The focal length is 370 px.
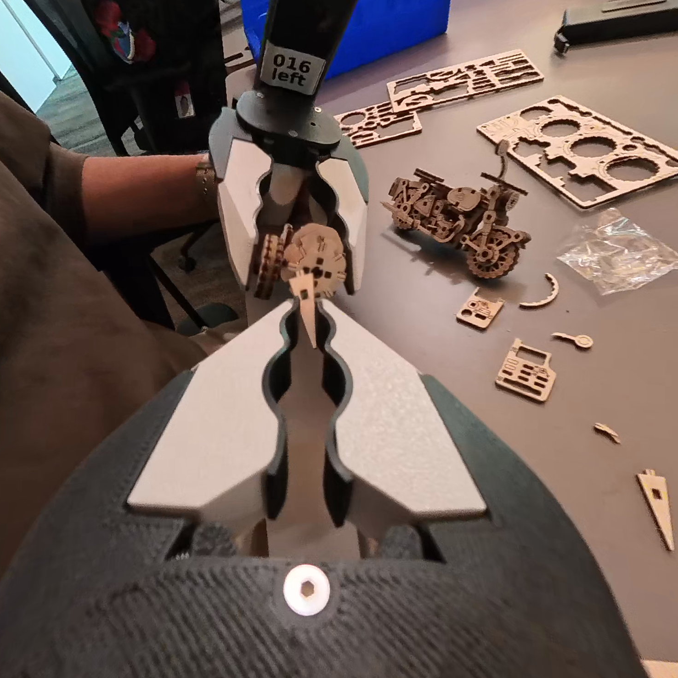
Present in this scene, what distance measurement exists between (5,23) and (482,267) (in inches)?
210.48

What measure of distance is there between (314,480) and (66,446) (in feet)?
0.467

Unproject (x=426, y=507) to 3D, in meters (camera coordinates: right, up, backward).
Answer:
(0.015, -0.029, -0.066)

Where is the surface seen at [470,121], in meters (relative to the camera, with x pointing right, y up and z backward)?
(0.142, 0.240, -0.418)

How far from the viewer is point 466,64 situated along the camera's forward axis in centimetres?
48.6

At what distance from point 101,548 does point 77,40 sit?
54.09 inches

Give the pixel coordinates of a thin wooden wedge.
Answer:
(307, 299)

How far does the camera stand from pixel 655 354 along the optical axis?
0.234m

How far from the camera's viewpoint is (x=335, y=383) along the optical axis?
0.107m

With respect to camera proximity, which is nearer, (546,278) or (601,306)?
(601,306)

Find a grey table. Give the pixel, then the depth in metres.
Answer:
[656, 323], 0.245 metres

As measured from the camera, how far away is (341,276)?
18.3 centimetres

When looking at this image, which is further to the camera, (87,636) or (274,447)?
(274,447)

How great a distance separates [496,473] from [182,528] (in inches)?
2.25

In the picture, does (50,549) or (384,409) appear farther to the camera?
(384,409)

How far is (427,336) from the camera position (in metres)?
0.270

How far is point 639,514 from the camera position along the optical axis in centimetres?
19.0

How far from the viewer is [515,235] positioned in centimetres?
26.3

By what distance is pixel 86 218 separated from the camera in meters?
0.338
